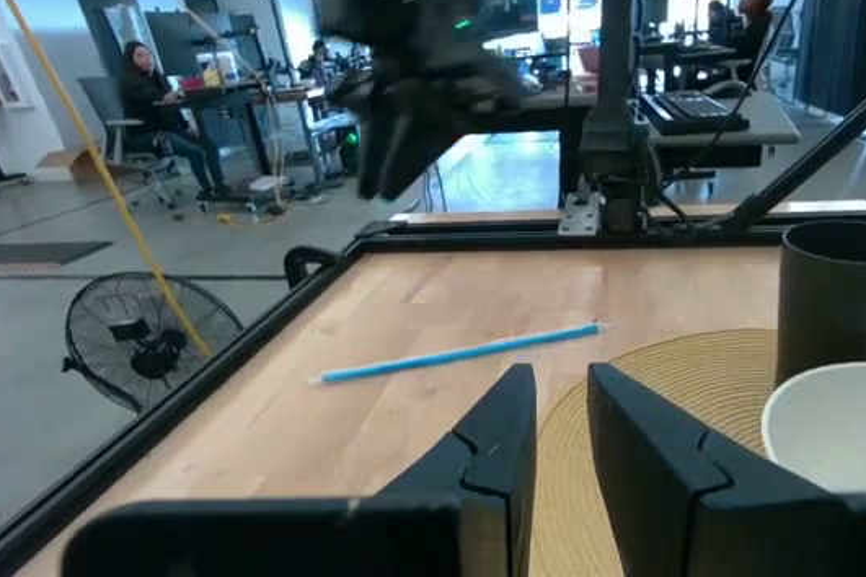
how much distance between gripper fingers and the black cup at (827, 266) The black cup at (827, 266) is 26.6 centimetres away.
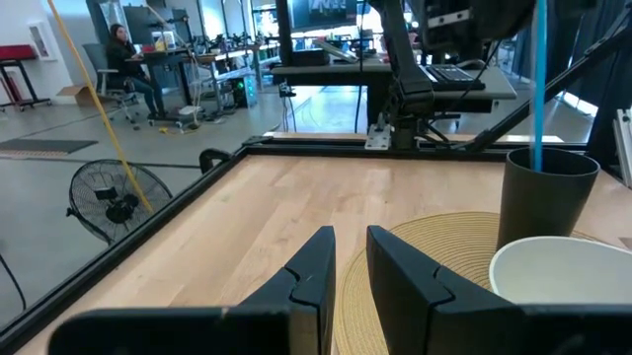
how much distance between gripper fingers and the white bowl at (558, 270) The white bowl at (558, 270) is 29.3 centimetres away.
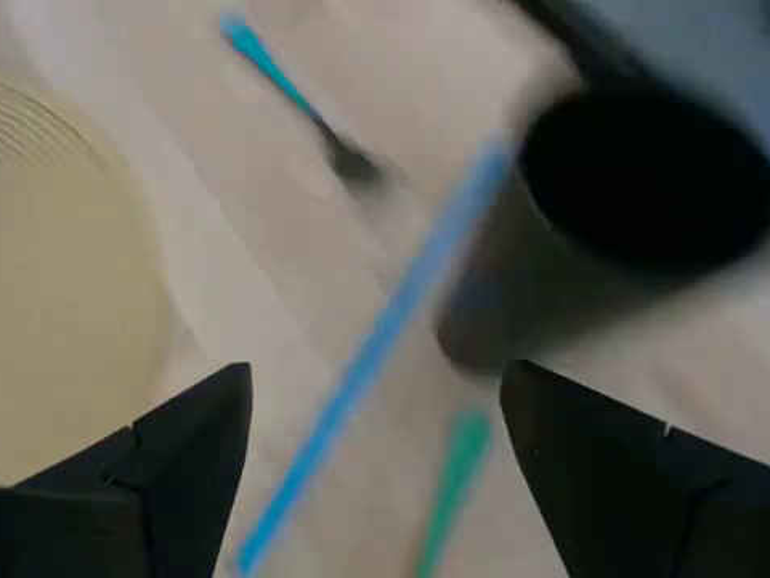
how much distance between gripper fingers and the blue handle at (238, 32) The blue handle at (238, 32) is 29.9 centimetres away.
